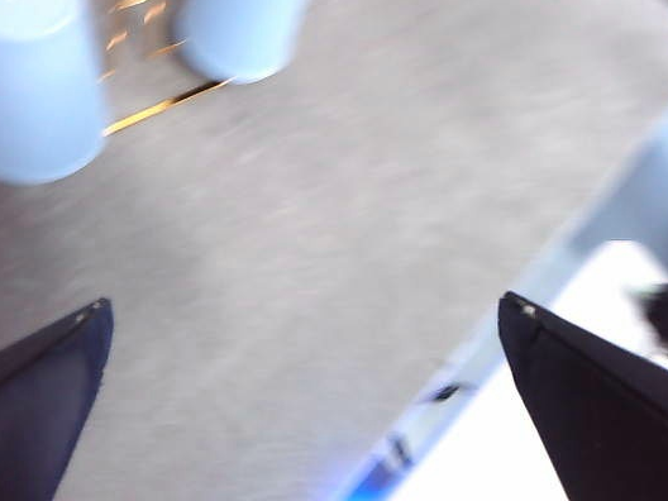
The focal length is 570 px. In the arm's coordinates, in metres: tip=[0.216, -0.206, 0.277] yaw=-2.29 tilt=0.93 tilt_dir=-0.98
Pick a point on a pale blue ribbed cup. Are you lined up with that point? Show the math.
Pale blue ribbed cup: pixel (28, 92)
Going straight down, the gripper lands at: (165, 452)
Offset right in the image: about -0.101 m
Offset up in the image: about 0.151 m
Image right, in the arm's axes = (cos(yaw), sin(yaw)) = (cos(-2.29), sin(-2.29)) = (-0.659, -0.752)
Image up, in the arm's axes = (-sin(yaw), cos(yaw)) = (0.752, -0.659)
Move = offset right * image right + offset up * image up = -0.101 * (-0.659, -0.752) + 0.151 * (0.752, -0.659) = (0.180, -0.024) m
Goal = tip + move = (0.216, -0.206) + (0.180, -0.024) = (0.396, -0.230) m
Distance to move = sqrt(0.180^2 + (-0.024)^2) = 0.182 m
Lined up (within 0.02 m)? 0.182 >= 0.02, so no
